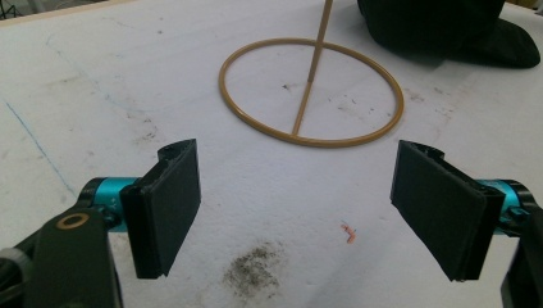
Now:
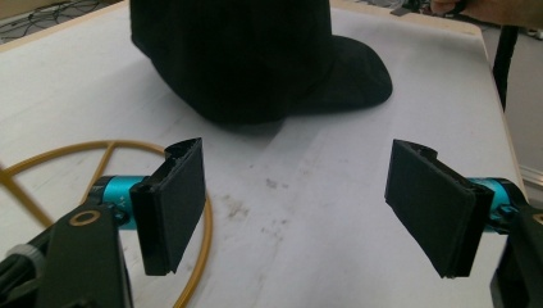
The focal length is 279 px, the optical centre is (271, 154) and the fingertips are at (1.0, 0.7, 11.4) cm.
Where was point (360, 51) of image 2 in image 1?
[514, 27]
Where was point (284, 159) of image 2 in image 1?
[447, 81]
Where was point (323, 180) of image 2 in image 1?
[478, 98]
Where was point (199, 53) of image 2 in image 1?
out of view
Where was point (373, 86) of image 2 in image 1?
[524, 52]
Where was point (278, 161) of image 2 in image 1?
[442, 80]
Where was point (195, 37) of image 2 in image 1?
out of view
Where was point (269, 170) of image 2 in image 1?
[435, 83]
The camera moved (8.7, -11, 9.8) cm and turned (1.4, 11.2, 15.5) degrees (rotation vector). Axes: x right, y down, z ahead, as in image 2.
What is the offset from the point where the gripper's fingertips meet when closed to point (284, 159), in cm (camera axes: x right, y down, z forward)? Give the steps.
Match in image 1: (447, 81)
Lens distortion: small
With the camera's turn undone = (447, 81) rotated by (-1.4, -11.2, -15.5) degrees = (356, 61)
Parallax in y = 61 - 159 = -98 px
Pixels from centre = 61 - 154 = -93 px
Depth = (focal length * move down - pixels from centre * move ahead) / parallax = (279 * (-11) - (-93) * 9.8) / (-98) = (-3069 - (-911.4)) / (-98) = -2157.6 / (-98) = 22.0 cm
Right of the camera = (x - centre x) * depth / focal length = (284 - 271) * 22.0 / 279 = 1.0 cm
Down from the camera = (y - centre y) * depth / focal length = (159 - 154) * 22.0 / 279 = 0.4 cm
Offset = (right, down, depth) - fingertips = (1.0, 0.4, 22.0) - (1.0, 0.7, 11.4) = (0.0, -0.3, 10.6) cm
Is that point where the fingertips would close? no
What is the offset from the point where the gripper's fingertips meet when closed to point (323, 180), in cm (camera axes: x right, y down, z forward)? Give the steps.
Match in image 1: (478, 98)
Lens distortion: small
With the camera's turn undone = (478, 98) rotated by (-1.4, -11.2, -15.5) degrees = (385, 70)
Parallax in y = 70 - 180 = -110 px
Pixels from centre = 70 - 154 = -84 px
Depth = (focal length * move down - pixels from centre * move ahead) / parallax = (279 * (-11) - (-84) * 9.8) / (-110) = (-3069 - (-823.2)) / (-110) = -2245.8 / (-110) = 20.4 cm
Right of the camera = (x - centre x) * depth / focal length = (323 - 271) * 20.4 / 279 = 3.8 cm
Down from the camera = (y - centre y) * depth / focal length = (180 - 154) * 20.4 / 279 = 1.9 cm
Offset = (right, down, depth) - fingertips = (3.8, 1.9, 20.4) - (1.0, 0.7, 11.4) = (2.8, 1.2, 9.0) cm
Is that point where the fingertips would close? no
